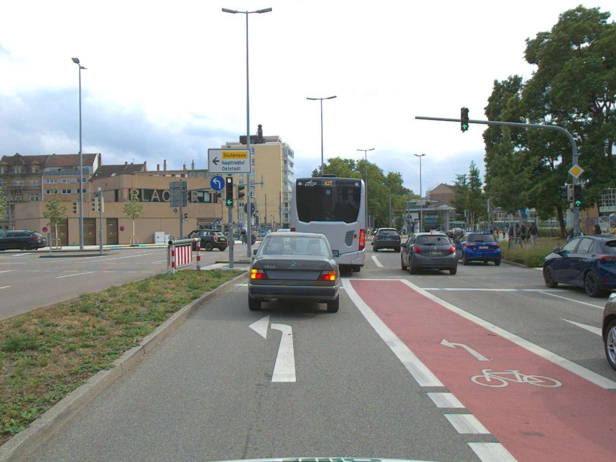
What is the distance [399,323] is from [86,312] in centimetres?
512

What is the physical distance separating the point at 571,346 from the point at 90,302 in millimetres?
7833

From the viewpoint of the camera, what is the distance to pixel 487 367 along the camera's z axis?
709 cm

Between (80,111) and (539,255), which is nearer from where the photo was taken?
(539,255)

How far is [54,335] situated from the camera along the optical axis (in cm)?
769

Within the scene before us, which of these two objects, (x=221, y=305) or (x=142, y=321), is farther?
(x=221, y=305)

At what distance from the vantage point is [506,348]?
8240 mm

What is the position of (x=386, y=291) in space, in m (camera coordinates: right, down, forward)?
(1.98, 1.45, 15.75)

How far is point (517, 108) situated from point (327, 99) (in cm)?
1807

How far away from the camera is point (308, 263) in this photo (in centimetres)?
1045

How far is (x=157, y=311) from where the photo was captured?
33.9ft

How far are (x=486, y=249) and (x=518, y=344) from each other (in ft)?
67.4

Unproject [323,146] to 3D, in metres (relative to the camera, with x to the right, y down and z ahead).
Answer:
(1.31, -6.94, 53.25)

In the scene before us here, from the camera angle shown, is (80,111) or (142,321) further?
(80,111)

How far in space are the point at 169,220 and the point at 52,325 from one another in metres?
65.8

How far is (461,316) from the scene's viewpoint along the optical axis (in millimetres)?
11129

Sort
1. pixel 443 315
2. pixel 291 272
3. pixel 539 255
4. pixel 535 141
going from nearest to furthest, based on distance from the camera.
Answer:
pixel 291 272 → pixel 443 315 → pixel 539 255 → pixel 535 141

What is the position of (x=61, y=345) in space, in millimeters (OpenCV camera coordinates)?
(-2911, 1285, 7295)

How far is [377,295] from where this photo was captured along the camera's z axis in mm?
14815

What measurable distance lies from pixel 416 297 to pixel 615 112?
147 feet

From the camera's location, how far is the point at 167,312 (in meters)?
10.4

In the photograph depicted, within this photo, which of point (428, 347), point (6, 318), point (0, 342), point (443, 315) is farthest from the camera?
point (443, 315)

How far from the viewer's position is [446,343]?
853 cm
